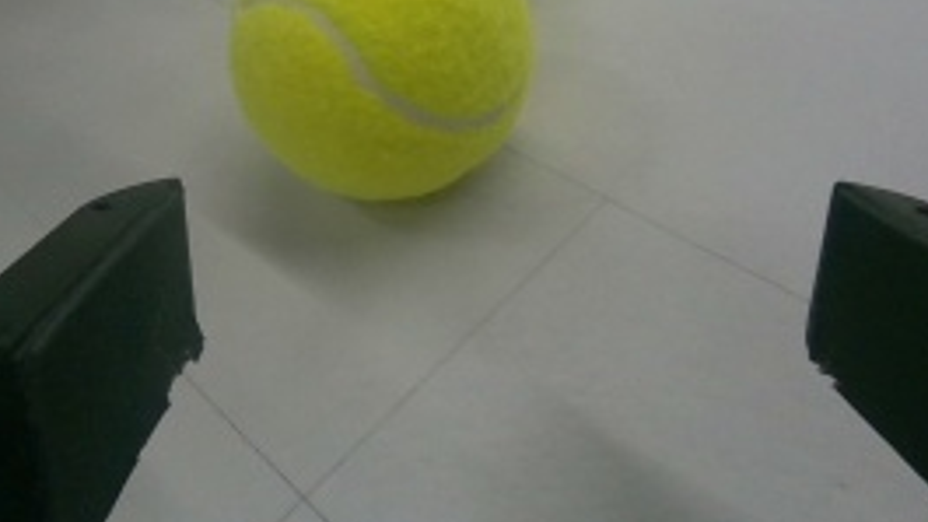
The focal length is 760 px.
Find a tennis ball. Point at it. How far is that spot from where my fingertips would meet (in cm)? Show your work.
Where the fingertips would meet: at (489, 226), depth ≈ 11.2 cm
Tennis ball: at (383, 40), depth ≈ 14.0 cm
Forward = object depth - fingertip depth = 14.0 - 11.2 = 2.8 cm
Right of the fingertips ≈ -1.7 cm
Down from the fingertips ≈ -3.3 cm
Straight-line distance = sqrt(forward^2 + right^2 + down^2) = sqrt(2.8^2 + (-1.7)^2 + (-3.3)^2) = 4.6 cm
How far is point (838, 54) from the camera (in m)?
0.205
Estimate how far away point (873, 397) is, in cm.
8.6
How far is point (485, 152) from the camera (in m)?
0.161
